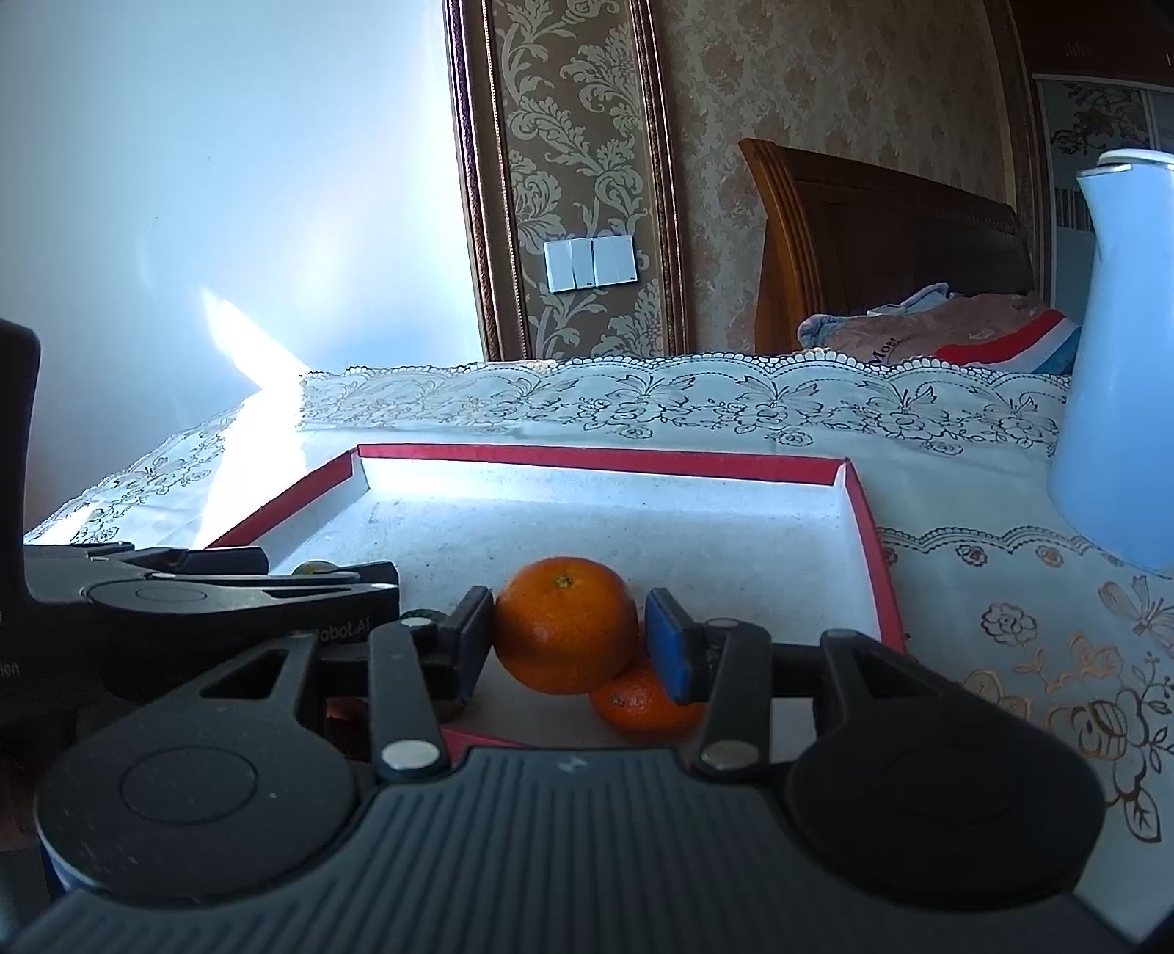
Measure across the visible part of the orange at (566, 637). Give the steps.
Real size ≈ 3.5 cm
Opposite edges: (566, 557), (566, 694)
Size in pixels = 694 - 557 = 137 px
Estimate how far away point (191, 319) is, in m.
0.738
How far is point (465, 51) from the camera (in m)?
0.695
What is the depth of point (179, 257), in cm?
69.2
